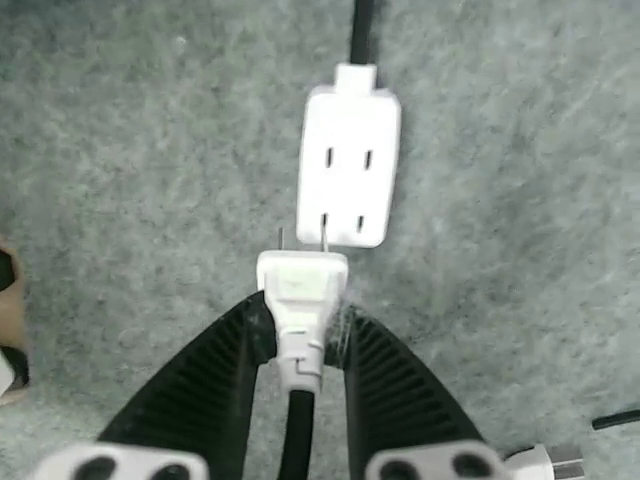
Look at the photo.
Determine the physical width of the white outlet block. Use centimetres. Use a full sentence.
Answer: The real-world width of the white outlet block is close to 3.3 centimetres.
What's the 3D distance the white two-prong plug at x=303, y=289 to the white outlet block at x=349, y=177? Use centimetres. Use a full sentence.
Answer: The direct distance between the white two-prong plug and the white outlet block works out to 5.0 centimetres.
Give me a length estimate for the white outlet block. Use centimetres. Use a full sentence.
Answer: From one end to the other, the white outlet block is roughly 6.2 centimetres.
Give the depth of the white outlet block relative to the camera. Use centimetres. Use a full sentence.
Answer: From the lens, the white outlet block is about 15.6 centimetres away.
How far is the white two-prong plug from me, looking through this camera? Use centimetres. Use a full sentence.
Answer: From the viewpoint of this photo, the white two-prong plug is 12.3 centimetres away.
